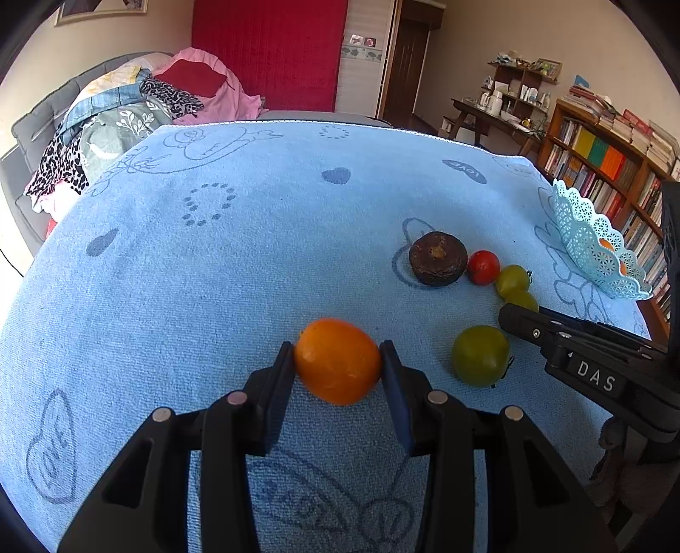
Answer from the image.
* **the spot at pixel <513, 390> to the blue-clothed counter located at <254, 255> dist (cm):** 19.3
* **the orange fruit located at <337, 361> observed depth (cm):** 10.2
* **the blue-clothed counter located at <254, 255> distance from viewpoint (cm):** 16.9
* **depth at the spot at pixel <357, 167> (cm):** 27.5
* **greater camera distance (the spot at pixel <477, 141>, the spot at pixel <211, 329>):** spot at pixel <477, 141>
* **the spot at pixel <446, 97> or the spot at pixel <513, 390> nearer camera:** spot at pixel <513, 390>
